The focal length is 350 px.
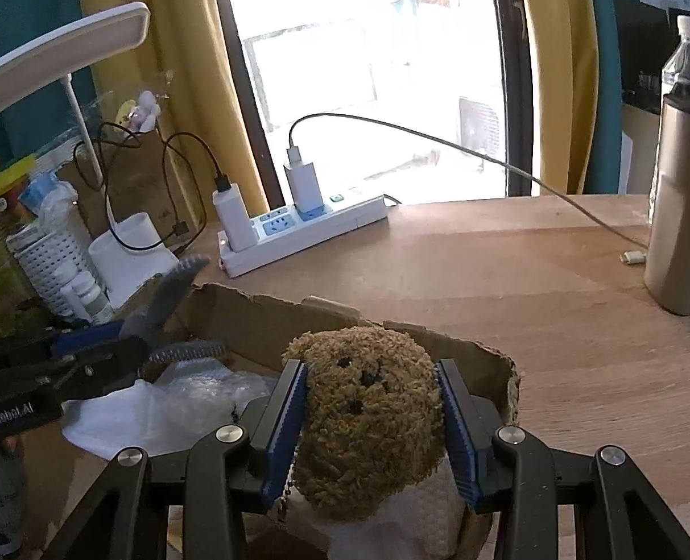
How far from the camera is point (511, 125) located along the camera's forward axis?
0.99 metres

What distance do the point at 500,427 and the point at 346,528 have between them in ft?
0.21

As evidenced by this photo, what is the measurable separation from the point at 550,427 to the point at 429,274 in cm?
16.6

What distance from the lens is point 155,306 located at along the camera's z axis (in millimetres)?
183

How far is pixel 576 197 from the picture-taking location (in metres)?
0.34

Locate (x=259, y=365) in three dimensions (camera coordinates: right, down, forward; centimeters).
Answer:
(-6.2, 6.1, 24.1)

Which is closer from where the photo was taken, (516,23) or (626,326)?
(626,326)

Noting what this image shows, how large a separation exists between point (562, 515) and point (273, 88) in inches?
76.12

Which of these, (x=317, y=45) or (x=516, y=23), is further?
(x=317, y=45)

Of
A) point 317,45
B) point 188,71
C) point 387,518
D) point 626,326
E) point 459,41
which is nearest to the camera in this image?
point 387,518

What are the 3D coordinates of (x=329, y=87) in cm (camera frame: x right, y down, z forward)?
(-9.3, -95.8, 156.1)

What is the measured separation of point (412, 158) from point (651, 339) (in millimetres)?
1878

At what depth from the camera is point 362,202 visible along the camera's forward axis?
375 mm

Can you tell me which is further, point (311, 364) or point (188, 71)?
point (188, 71)

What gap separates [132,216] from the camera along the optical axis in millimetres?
386

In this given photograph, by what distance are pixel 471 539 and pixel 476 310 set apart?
0.598ft

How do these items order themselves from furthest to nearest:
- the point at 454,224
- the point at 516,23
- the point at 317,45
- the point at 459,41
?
the point at 317,45 > the point at 459,41 > the point at 516,23 > the point at 454,224

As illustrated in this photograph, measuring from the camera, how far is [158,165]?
1.292 feet

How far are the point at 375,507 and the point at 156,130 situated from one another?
1.441 feet

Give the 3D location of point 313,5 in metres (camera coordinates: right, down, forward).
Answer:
(-0.172, -1.267, 1.253)

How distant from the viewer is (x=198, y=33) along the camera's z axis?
0.38 m

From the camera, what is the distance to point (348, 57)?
4.664 feet

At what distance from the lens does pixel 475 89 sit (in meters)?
1.32
